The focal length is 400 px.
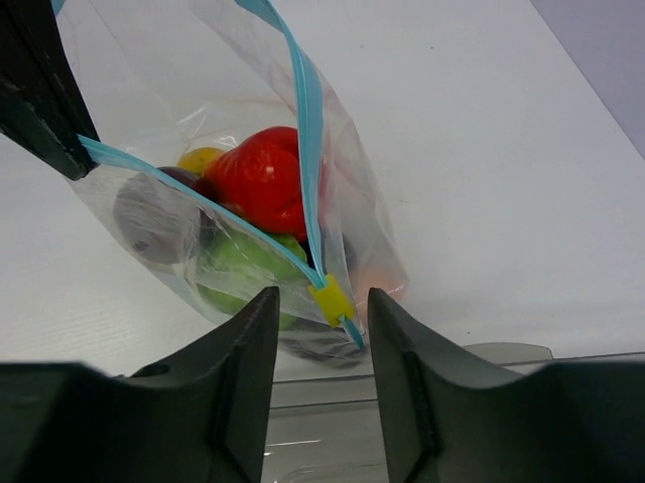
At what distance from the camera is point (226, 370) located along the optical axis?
7.6 centimetres

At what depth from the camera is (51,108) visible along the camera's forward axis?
0.12 m

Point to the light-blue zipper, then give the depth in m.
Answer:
[304,110], 0.132 m

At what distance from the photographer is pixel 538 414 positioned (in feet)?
0.12

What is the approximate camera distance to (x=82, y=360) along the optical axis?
1.035 feet

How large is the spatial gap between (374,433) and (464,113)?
1.187ft

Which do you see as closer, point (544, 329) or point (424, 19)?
point (544, 329)

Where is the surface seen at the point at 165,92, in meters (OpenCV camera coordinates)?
(-0.177, -0.169, 0.430)

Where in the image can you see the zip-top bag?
(348,191)

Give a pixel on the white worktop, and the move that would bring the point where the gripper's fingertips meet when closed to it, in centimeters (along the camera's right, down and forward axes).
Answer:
[454,121], offset (14.9, -16.4, 30.6)

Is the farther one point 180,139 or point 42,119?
point 180,139

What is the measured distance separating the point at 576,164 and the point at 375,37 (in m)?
0.29

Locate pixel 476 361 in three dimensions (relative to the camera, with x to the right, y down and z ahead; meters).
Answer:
(0.031, 0.024, 0.080)

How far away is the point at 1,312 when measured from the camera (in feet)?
1.06

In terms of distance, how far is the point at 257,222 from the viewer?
0.23 m

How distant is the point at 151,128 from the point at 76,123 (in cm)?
30.5

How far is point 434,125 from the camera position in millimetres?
450

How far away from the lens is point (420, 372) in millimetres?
73

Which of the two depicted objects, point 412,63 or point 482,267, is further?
point 412,63

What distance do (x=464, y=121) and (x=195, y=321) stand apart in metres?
0.36
